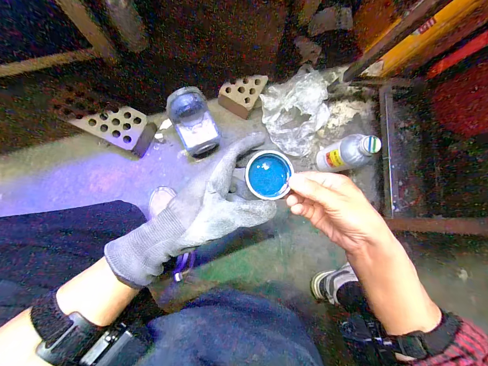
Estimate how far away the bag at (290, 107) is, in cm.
66.0
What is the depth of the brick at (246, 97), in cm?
64.8
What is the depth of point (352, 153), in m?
0.573
